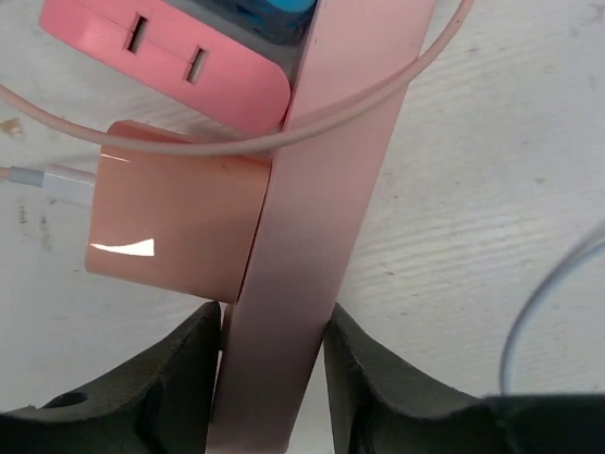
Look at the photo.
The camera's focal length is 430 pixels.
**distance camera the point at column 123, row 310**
16.5 cm from the camera.

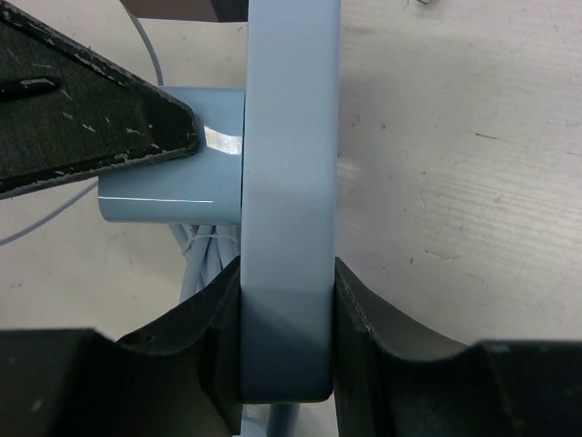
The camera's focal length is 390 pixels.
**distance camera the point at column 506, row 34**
17.7 cm from the camera.

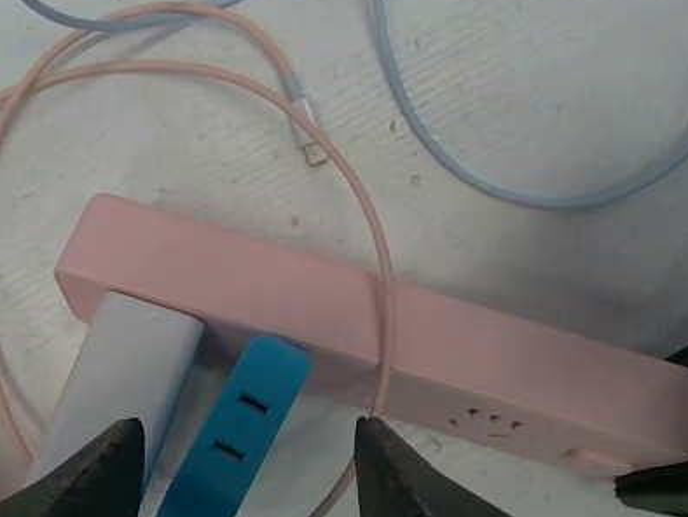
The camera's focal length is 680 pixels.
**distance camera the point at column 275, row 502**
22.4 cm from the camera.

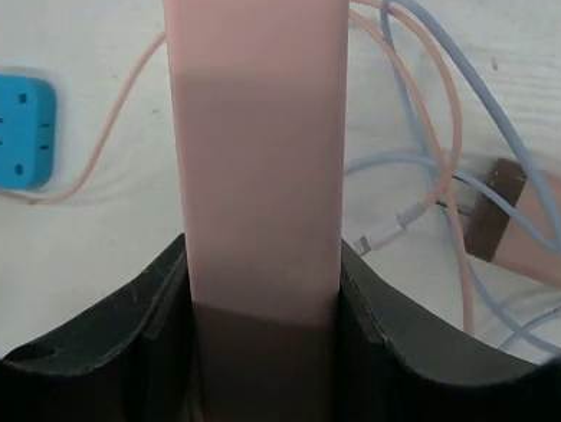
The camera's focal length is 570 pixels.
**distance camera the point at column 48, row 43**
31.4 cm from the camera.

